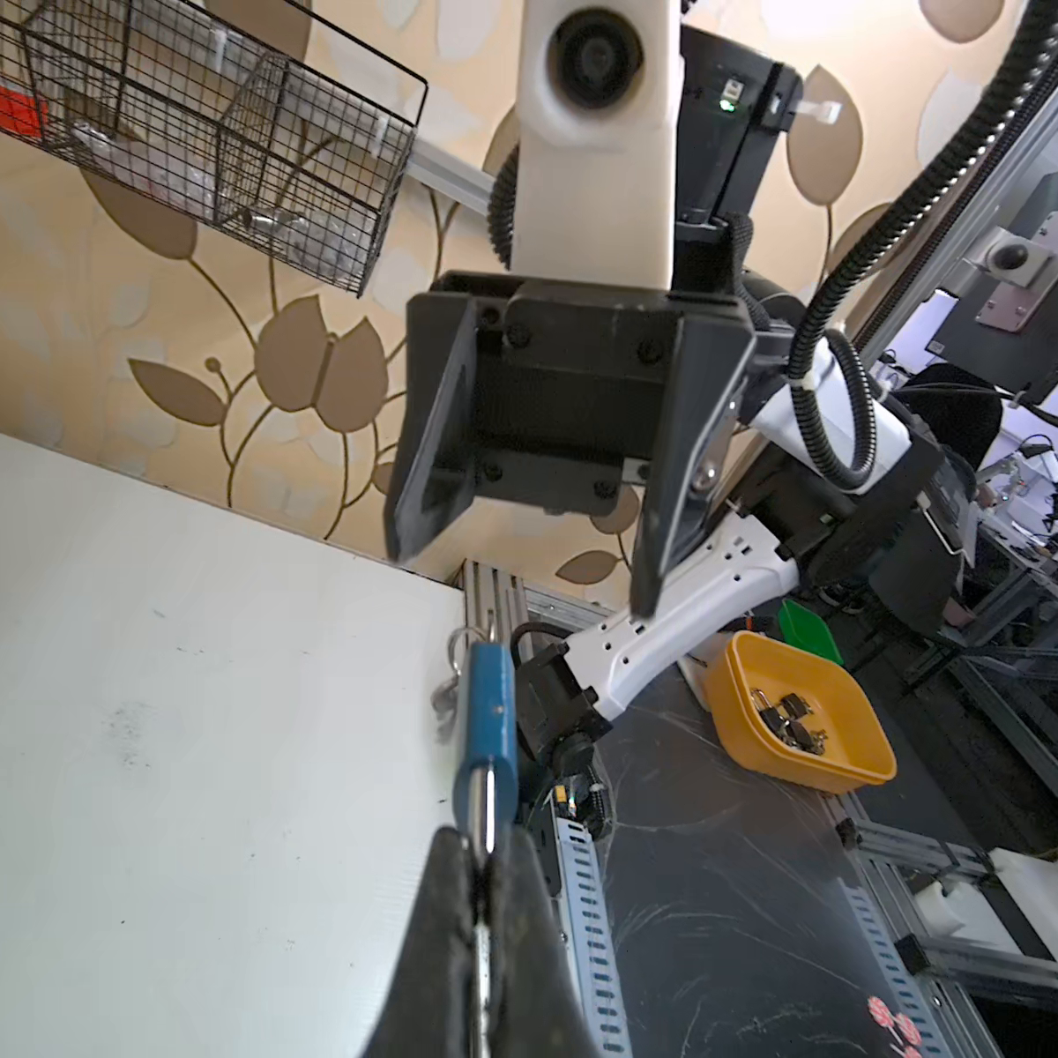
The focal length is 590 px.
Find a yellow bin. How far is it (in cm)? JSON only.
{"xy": [765, 666], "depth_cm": 83.4}
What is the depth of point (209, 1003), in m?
0.37
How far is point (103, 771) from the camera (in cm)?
43.6
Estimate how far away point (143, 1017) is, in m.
0.35
